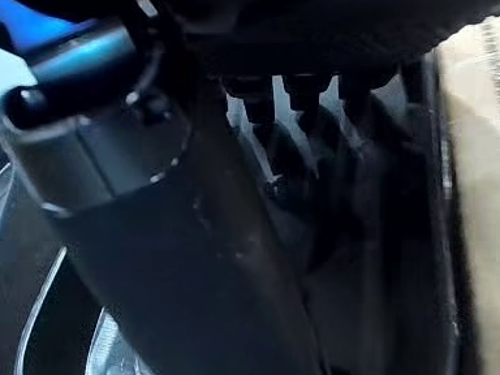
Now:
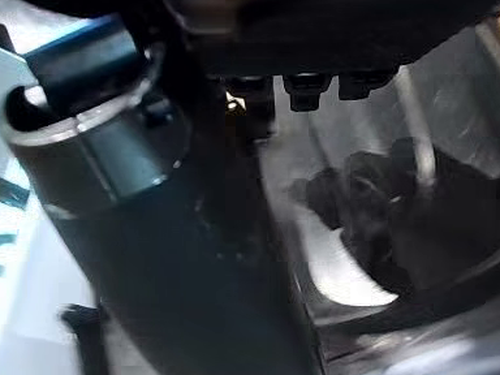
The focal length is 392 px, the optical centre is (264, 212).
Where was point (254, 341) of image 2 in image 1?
on the gripper
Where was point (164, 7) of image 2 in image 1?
on the gripper
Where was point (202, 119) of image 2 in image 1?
on the gripper
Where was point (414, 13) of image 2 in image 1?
on the gripper
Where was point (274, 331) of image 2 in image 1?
on the gripper
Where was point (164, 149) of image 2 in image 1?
on the gripper
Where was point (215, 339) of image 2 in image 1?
on the gripper
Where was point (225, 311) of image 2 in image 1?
on the gripper
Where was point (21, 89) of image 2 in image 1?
on the gripper
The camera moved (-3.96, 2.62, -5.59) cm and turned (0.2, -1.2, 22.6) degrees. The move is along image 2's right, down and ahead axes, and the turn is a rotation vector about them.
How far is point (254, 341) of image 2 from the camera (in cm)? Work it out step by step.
In image 1: it moves with the camera, so can't triangulate
Estimated depth ≈ 7.0 cm
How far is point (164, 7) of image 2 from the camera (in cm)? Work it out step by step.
In image 1: it moves with the camera, so can't triangulate
Estimated depth ≈ 5.1 cm
